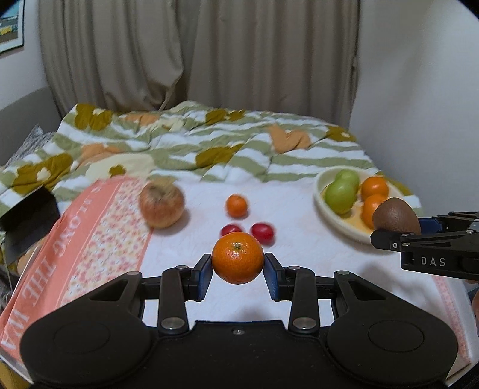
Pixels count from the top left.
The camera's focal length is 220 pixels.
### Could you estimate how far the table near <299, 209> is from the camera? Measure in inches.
15 inches.

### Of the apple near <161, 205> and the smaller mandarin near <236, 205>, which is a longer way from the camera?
The smaller mandarin.

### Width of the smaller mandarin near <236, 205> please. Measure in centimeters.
4 centimeters.

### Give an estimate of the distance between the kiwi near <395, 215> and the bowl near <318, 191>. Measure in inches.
8 inches.

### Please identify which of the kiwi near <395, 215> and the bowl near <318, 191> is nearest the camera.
The kiwi.

